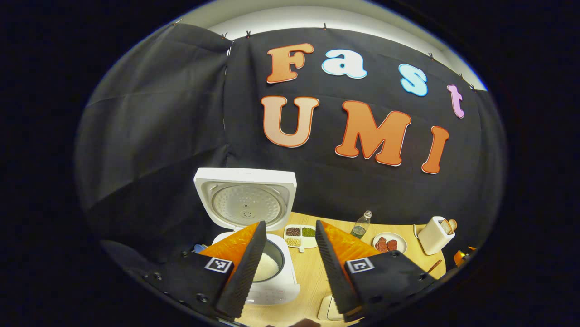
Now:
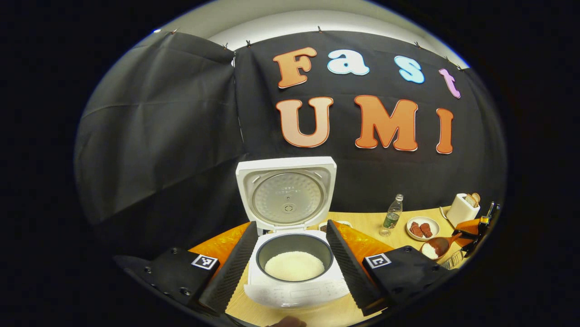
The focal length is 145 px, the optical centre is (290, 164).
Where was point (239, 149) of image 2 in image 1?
[219, 140]
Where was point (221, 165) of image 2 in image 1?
[199, 155]
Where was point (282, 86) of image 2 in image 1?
[271, 81]
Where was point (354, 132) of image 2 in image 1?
[336, 138]
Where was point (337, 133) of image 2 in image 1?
[318, 136]
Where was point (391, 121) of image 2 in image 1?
[377, 132]
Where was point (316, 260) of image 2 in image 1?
[273, 262]
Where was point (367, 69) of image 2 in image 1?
[364, 73]
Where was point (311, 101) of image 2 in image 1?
[296, 100]
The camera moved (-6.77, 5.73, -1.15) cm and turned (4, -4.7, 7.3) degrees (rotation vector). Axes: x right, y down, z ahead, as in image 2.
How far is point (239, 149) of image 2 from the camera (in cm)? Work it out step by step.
In image 1: (219, 140)
Lens distortion: too large to triangulate
Depth by eye ~ 93.6 cm
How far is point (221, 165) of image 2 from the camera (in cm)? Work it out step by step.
In image 1: (199, 155)
Lens distortion: too large to triangulate
Depth by eye ~ 76.9 cm
